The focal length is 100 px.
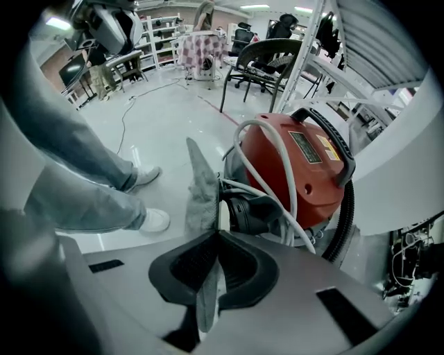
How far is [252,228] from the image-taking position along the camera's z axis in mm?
121

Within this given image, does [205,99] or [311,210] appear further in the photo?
[205,99]

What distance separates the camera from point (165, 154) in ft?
2.052

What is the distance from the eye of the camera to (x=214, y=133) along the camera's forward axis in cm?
72.8

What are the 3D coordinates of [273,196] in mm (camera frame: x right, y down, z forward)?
(63, 22, 117)

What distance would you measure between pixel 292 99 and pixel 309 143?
0.510 meters

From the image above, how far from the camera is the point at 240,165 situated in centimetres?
19.2

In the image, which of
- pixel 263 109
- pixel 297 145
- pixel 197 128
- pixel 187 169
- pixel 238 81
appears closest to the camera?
pixel 297 145

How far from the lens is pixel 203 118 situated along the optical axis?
80.1 cm

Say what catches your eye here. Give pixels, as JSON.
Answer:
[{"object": "black chair", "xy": [267, 66]}, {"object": "black hose", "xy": [345, 215]}]

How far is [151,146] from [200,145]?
1.145 feet

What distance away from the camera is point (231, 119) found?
0.812 meters

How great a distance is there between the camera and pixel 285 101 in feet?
1.411

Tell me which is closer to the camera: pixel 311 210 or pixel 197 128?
pixel 311 210

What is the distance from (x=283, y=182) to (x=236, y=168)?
10.6 centimetres

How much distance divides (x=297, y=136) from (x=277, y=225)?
137 mm

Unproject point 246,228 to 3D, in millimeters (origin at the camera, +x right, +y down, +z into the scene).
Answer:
(33, 65, 123)

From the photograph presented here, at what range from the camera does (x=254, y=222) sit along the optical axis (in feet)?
0.396
